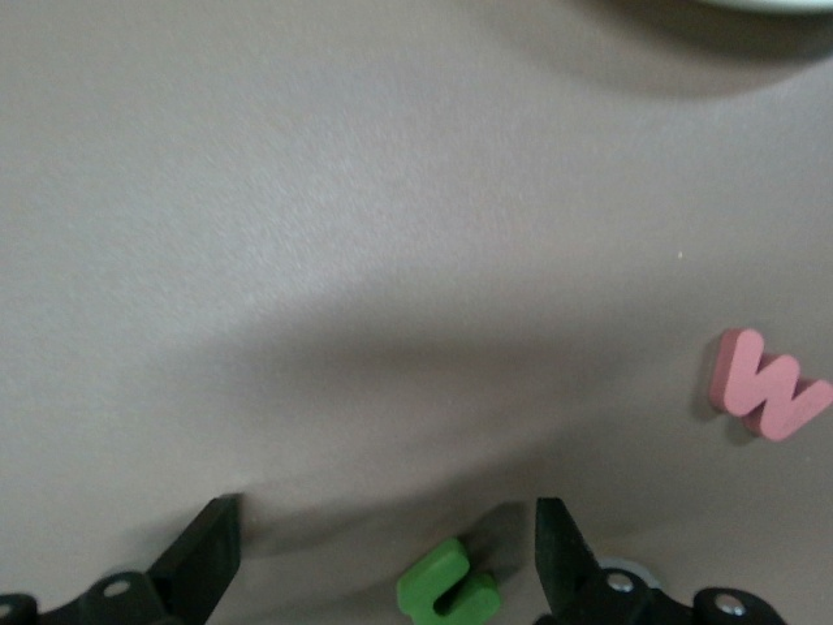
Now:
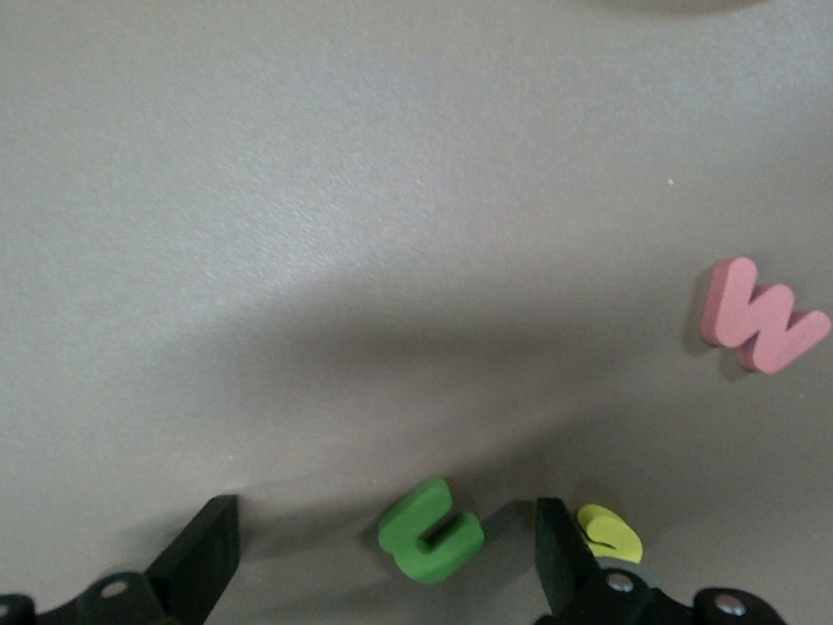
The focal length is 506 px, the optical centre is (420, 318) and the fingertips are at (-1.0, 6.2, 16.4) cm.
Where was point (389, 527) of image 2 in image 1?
[408, 590]
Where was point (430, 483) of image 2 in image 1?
[447, 546]
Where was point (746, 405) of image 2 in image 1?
[753, 469]
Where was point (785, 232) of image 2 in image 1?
[790, 304]
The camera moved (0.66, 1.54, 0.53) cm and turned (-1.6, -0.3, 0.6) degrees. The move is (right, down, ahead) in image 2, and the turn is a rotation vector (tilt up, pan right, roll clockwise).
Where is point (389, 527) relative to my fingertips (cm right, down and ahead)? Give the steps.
Match in image 1: (408, 590)
Lens distortion: small
Corrected for the turn = (408, 590) rotated by (1.6, 0.3, -0.6) degrees = (414, 572)
Parallax in y = 572 - 527 = 45 px
Pixels from centre = 572 - 318 = 254 px
Depth = (focal length * move down - pixels from centre * move ahead) / parallax = (506 * 1.54 - 254 * 0.53) / 45 = (779.24 - 134.62) / 45 = 644.62 / 45 = 14.3 cm
Right of the camera = (x - centre x) * depth / focal length = (389 - 420) * 14.3 / 506 = -0.9 cm
Down from the camera = (y - centre y) * depth / focal length = (527 - 318) * 14.3 / 506 = 5.9 cm
Offset = (right, down, depth) - fingertips = (-0.9, 5.9, 14.3) - (-1.0, 6.2, 16.4) = (0.1, -0.3, -2.1) cm
Would closing now pinch that exact spot? yes
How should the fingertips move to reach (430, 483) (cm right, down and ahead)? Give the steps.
Match in image 1: (447, 546)
Lens distortion: small
Corrected for the turn = (447, 546) rotated by (1.6, 0.3, -0.6) degrees = (452, 529)
Parallax in y = 529 - 483 = 46 px
Pixels from centre = 529 - 318 = 211 px
Depth = (focal length * move down - pixels from centre * move ahead) / parallax = (506 * 1.54 - 211 * 0.53) / 46 = (779.24 - 111.83) / 46 = 667.41 / 46 = 14.5 cm
Right of the camera = (x - centre x) * depth / focal length = (430 - 420) * 14.5 / 506 = 0.3 cm
Down from the camera = (y - centre y) * depth / focal length = (483 - 318) * 14.5 / 506 = 4.7 cm
Offset = (right, down, depth) - fingertips = (0.3, 4.7, 14.5) - (-1.0, 6.2, 16.4) = (1.3, -1.5, -1.9) cm
Would closing now pinch that exact spot? maybe
